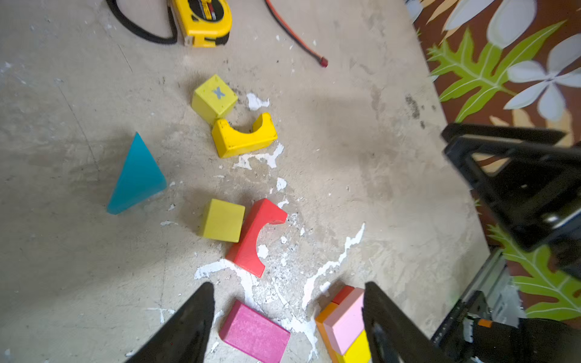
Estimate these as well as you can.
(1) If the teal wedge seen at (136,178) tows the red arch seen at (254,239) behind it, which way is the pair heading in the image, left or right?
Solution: left
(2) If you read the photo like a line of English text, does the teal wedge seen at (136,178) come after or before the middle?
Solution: before
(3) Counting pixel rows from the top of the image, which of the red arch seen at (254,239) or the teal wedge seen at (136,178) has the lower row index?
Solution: the teal wedge
